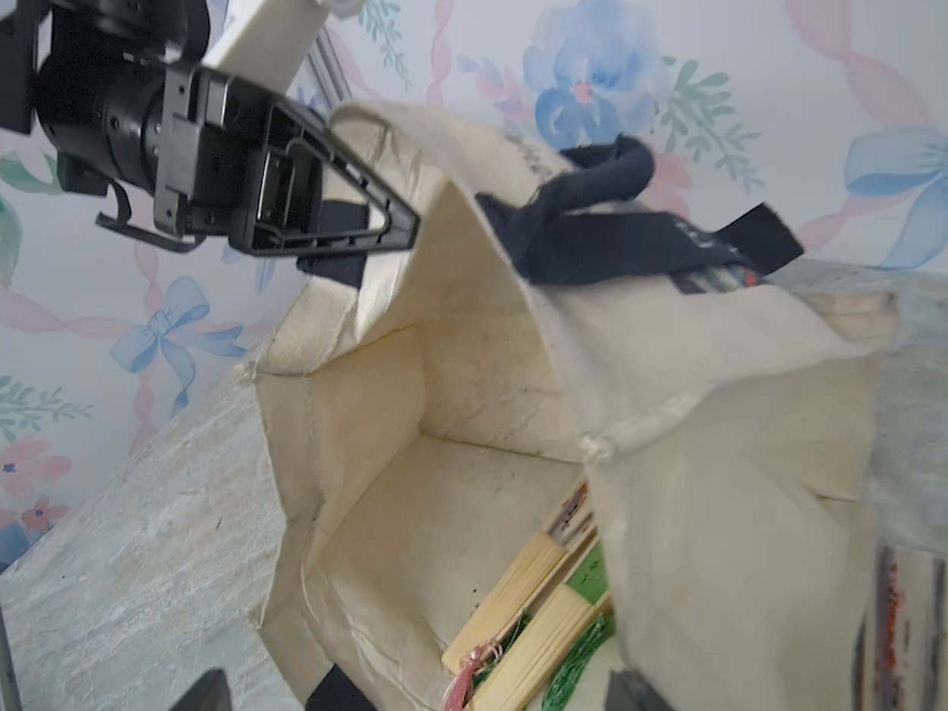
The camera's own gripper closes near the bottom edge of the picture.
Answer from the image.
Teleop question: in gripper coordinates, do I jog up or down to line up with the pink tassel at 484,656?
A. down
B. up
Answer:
A
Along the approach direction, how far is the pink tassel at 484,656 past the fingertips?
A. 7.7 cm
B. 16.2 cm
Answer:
B
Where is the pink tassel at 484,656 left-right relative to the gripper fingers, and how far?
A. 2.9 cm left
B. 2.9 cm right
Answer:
B
